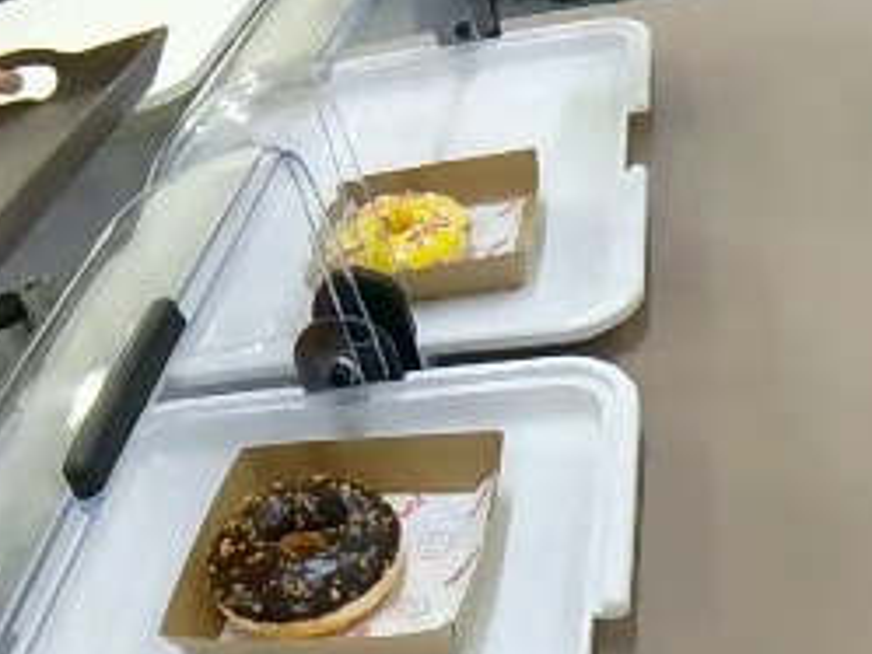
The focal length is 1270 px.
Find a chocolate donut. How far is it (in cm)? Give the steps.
Pixel: (306, 557)
Edges: (208, 557), (400, 557)
Span in the image = 400 - 208 = 192 px
Actual span ≈ 9.2 cm
Distance = focal length · actual span / span in the image = 1270 · 9.2 / 192 = 60.9 cm
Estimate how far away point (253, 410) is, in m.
0.69
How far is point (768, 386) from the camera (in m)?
0.65
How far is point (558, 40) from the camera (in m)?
1.01
